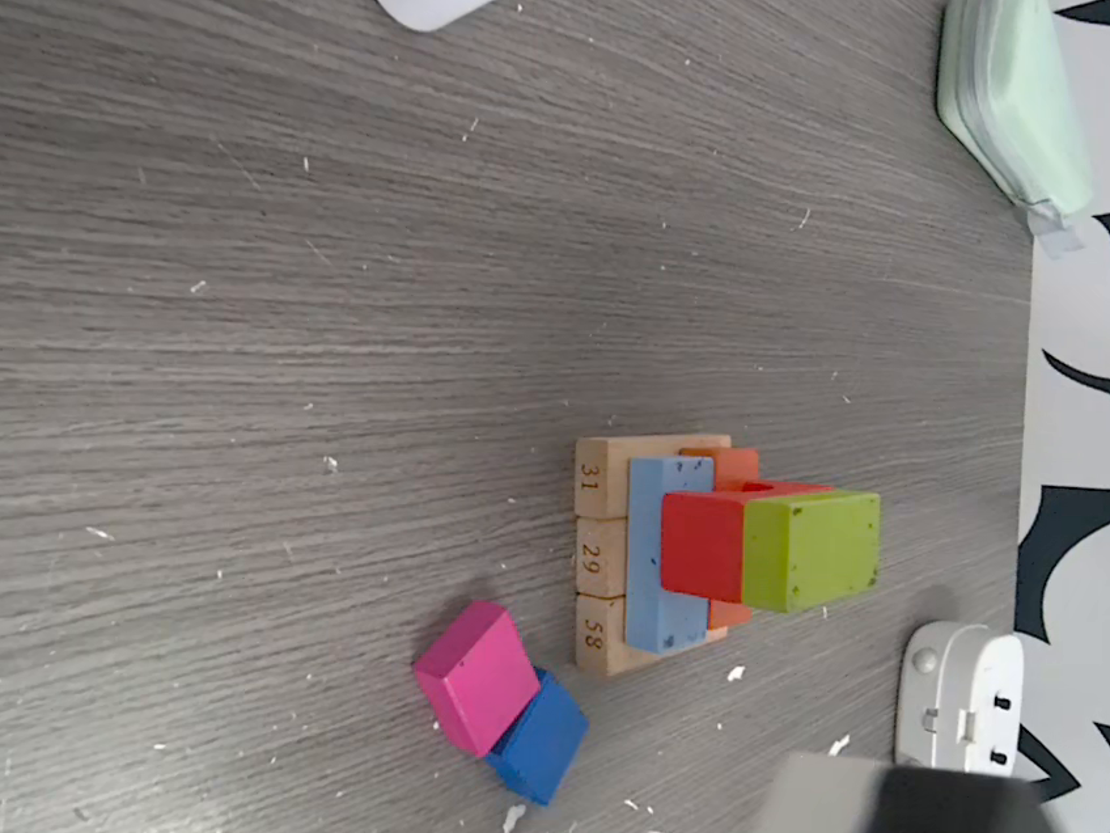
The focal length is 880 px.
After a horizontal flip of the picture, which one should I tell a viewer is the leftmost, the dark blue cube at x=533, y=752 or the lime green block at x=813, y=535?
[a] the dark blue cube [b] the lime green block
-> [b] the lime green block
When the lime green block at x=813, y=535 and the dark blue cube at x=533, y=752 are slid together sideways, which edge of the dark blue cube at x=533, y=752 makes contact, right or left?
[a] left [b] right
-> [b] right
